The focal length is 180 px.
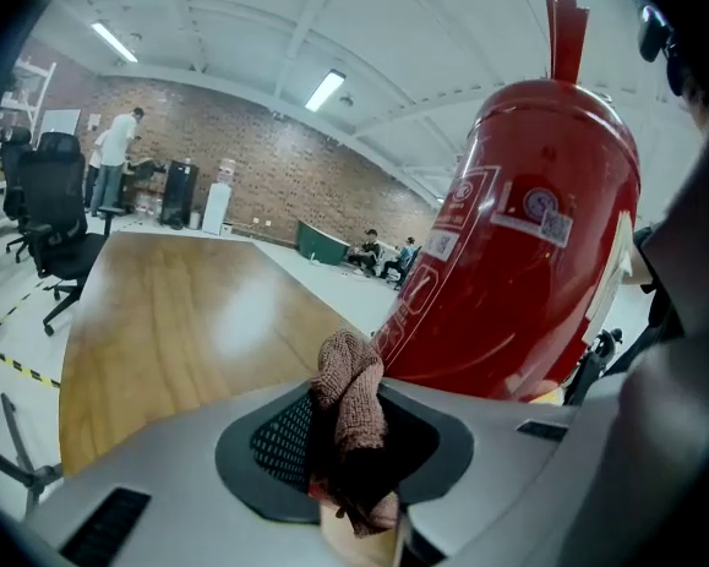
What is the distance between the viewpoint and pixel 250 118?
2243 mm

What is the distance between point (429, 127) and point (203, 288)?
3478 mm

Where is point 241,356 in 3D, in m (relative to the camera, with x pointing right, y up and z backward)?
(-0.182, -0.122, -0.260)

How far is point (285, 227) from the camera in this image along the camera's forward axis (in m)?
3.437

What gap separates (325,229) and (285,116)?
237.9 cm

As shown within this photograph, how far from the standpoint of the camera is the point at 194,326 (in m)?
0.255

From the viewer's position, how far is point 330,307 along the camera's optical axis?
0.555 meters

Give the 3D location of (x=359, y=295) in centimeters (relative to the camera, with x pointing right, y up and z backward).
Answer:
(7.7, -19.3, -290.9)

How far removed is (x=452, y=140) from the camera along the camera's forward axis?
7.823 feet

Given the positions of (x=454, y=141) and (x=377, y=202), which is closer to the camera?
(x=454, y=141)

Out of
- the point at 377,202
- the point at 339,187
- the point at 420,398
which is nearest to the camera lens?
the point at 420,398

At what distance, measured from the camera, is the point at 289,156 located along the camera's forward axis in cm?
288.9

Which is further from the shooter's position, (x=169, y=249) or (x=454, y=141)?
(x=454, y=141)

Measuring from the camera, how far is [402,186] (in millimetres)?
4368

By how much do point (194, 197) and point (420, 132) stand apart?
13.198ft

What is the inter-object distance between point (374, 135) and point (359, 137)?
361 millimetres

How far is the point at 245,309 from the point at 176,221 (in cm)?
327.1

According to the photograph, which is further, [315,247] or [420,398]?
[315,247]

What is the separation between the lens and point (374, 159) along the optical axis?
3.705 meters

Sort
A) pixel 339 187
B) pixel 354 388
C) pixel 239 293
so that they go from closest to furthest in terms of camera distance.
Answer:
pixel 354 388 → pixel 239 293 → pixel 339 187

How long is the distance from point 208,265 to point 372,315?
217.8 centimetres

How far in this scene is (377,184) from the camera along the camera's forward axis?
4020 mm

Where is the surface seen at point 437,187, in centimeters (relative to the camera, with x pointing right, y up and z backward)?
(225.8, 253.9, -443.5)
